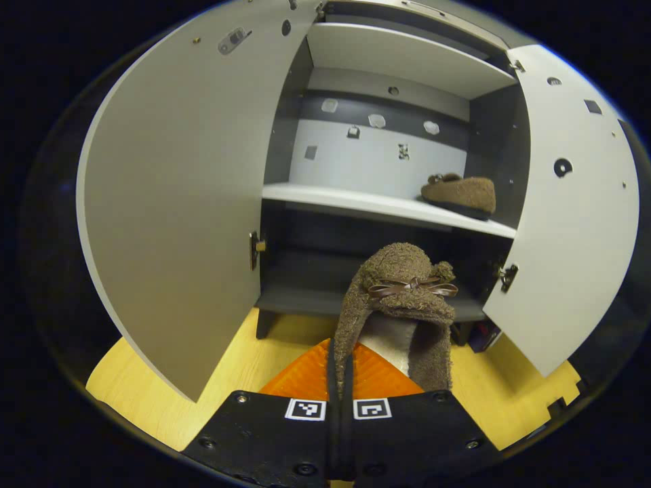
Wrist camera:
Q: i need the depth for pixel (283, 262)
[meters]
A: Looks like 0.496 meters.
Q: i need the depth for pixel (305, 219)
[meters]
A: Looks like 0.569 meters.
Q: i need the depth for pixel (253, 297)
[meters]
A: Looks like 0.326 meters.
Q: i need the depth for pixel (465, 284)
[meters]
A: Looks like 0.445 meters.
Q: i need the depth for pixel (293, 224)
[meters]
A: Looks like 0.577 meters.
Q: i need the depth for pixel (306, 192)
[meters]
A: Looks like 0.303 meters.
